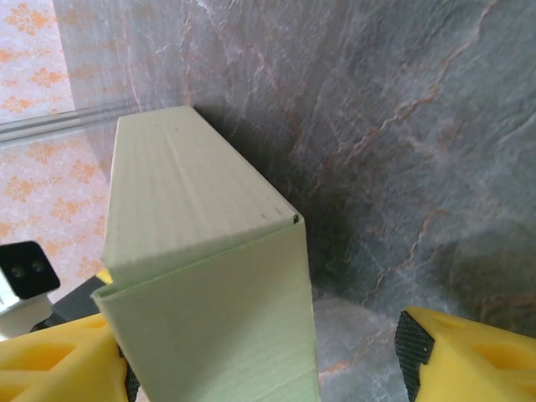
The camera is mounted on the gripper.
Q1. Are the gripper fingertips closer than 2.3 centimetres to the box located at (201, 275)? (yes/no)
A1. no

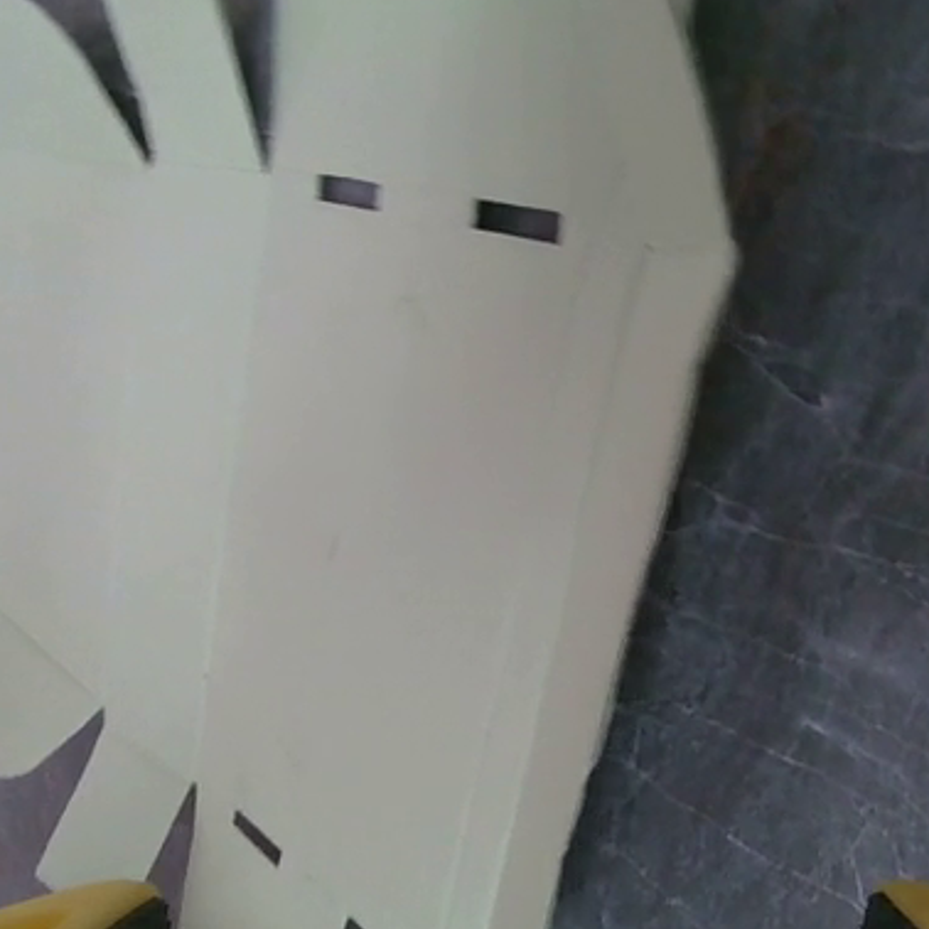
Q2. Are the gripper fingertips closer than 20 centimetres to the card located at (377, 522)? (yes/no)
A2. yes

